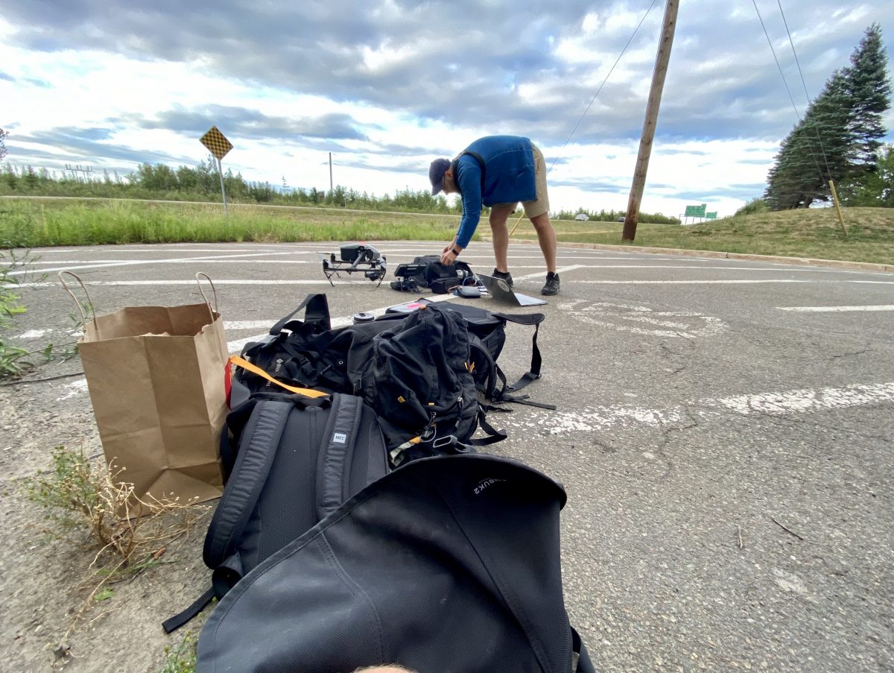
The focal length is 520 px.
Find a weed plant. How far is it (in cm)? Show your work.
Pixel: (106, 508)
Opposite edges: (28, 478), (175, 537)
Size in the image = √((175 − 28)² + (537 − 478)²) = 158 px
Real size ≈ 24.5 cm
Distance from the camera = focal length × real size / size in the image = 520 × 24.5 / 158 = 80.6 cm
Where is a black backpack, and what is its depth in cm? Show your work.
Pixel: (381, 373)
Opposite edges: (246, 346), (504, 434)
Size in the image = √((504 − 246)² + (434 − 346)²) = 273 px
Real size ≈ 59.3 cm
Distance from the camera = focal length × real size / size in the image = 520 × 59.3 / 273 = 113.0 cm
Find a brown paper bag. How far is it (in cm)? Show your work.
Pixel: (159, 395)
Opposite edges: (139, 307), (180, 500)
Size in the image = √((180 − 139)² + (500 − 307)²) = 197 px
Real size ≈ 31.7 cm
Distance from the camera = focal length × real size / size in the image = 520 × 31.7 / 197 = 83.7 cm
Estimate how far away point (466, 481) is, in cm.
68.8
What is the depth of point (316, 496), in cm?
80.2
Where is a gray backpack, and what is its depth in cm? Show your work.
Pixel: (284, 479)
Opposite edges: (162, 625), (354, 396)
Size in the image = √((354 − 162)² + (625 − 396)²) = 299 px
Real size ≈ 46.9 cm
Distance from the camera = focal length × real size / size in the image = 520 × 46.9 / 299 = 81.6 cm
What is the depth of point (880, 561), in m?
0.86
